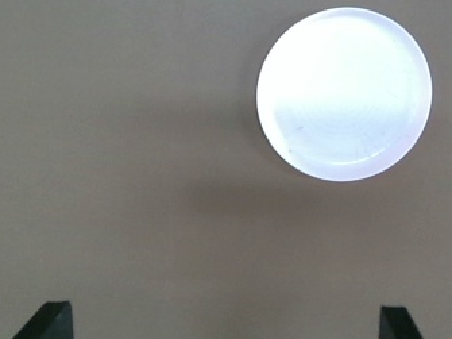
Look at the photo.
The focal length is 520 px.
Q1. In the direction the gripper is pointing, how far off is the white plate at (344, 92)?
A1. Approximately 41.0 centimetres.

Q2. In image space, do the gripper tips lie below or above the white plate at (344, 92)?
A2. Below.

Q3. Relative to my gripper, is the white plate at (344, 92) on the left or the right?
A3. Right.

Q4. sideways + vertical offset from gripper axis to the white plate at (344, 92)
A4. Right 10.1 centimetres, up 5.1 centimetres.

